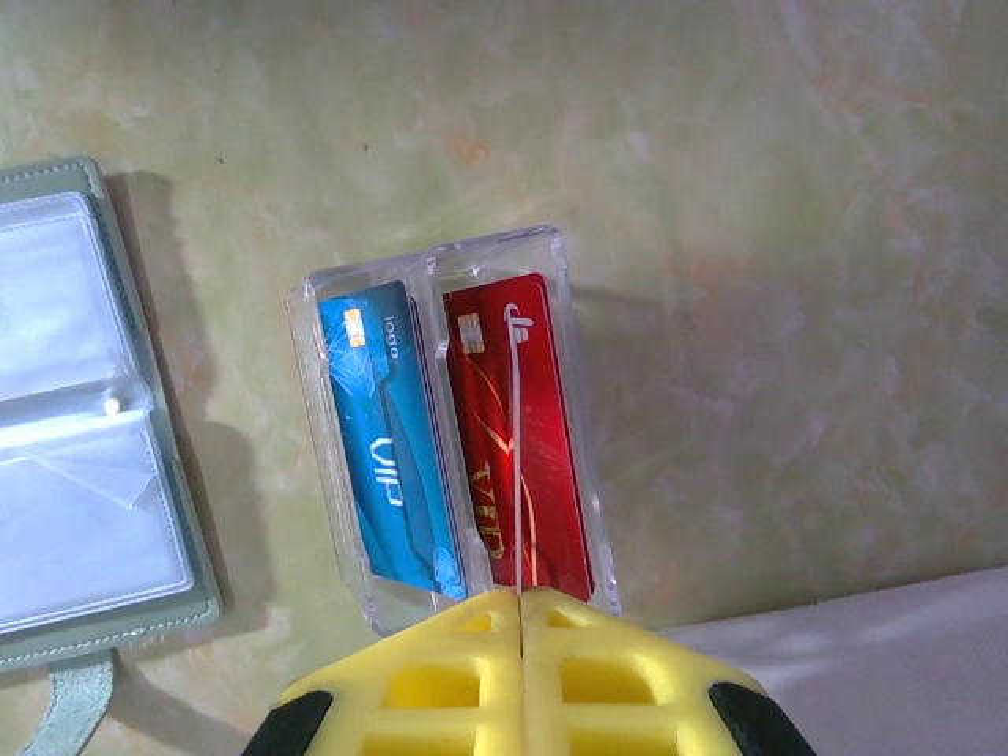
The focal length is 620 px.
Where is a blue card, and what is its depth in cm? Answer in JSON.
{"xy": [369, 326], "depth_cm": 17.4}
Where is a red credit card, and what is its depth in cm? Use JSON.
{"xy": [555, 547], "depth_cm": 16.4}
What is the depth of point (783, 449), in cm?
22.4
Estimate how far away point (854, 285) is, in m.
0.22
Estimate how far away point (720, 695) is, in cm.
6.0
